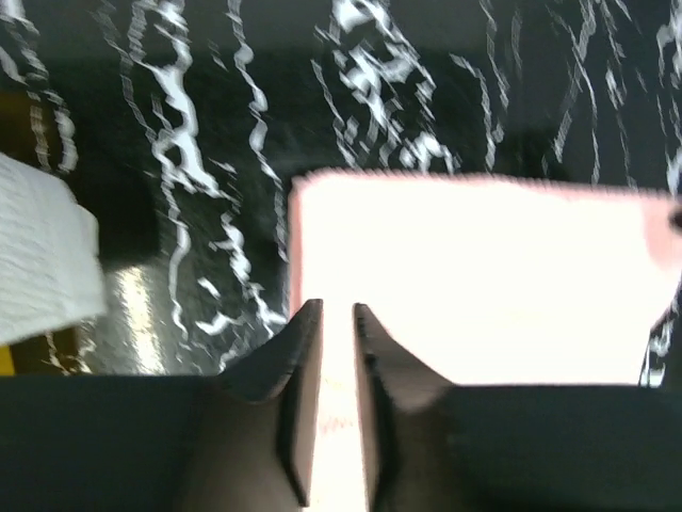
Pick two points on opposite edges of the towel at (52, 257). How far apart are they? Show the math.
Physical size ≈ 5.4 cm
Endpoints: (52, 176), (52, 330)
Size in pixels = 330 - 176 = 154 px
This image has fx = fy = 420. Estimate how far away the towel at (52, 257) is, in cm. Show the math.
Distance = focal length * physical size / size in pixels = 420 * 5.4 / 154 = 14.7 cm
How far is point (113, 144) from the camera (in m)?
0.196
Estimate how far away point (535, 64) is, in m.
0.246
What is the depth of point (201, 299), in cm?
21.8
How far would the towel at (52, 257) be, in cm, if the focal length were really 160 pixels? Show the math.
Distance = focal length * physical size / size in pixels = 160 * 5.4 / 154 = 5.6 cm
